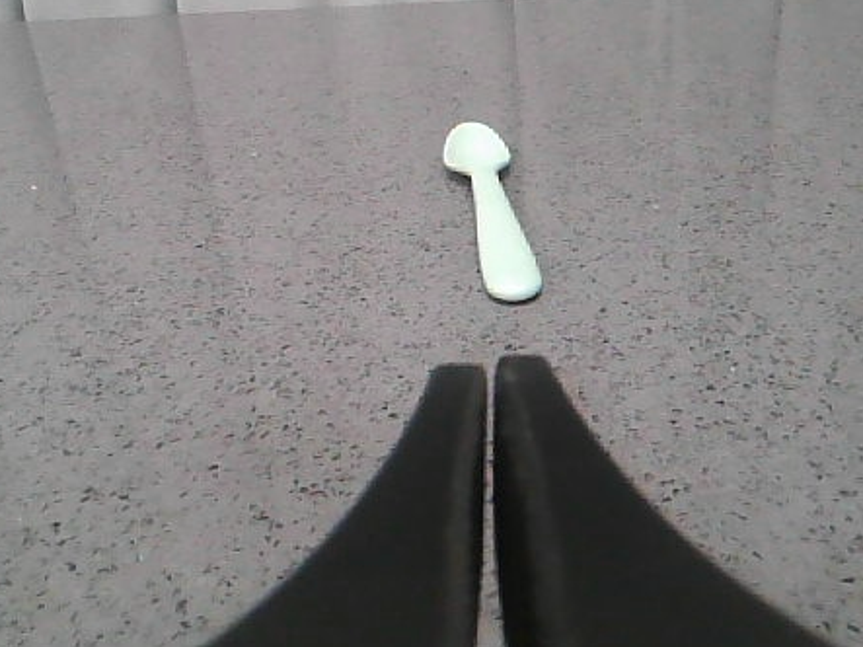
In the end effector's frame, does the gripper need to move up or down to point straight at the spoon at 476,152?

down

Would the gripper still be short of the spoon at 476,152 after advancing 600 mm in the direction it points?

nope

